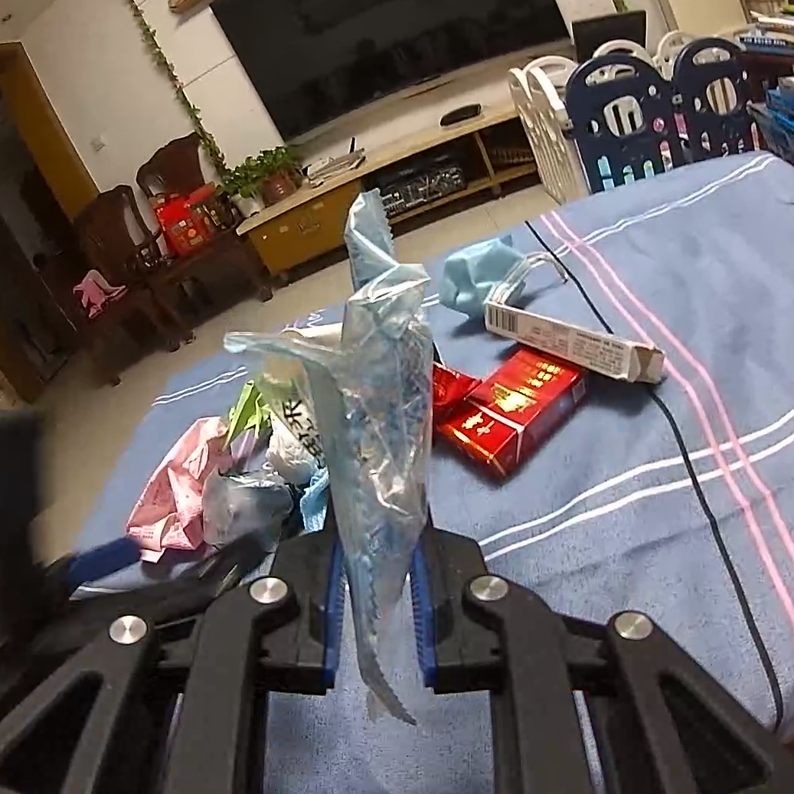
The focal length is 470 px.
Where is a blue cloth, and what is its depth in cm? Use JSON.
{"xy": [474, 268], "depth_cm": 37.8}
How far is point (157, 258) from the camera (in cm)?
239.9
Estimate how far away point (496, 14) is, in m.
1.851
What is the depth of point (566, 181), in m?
1.488
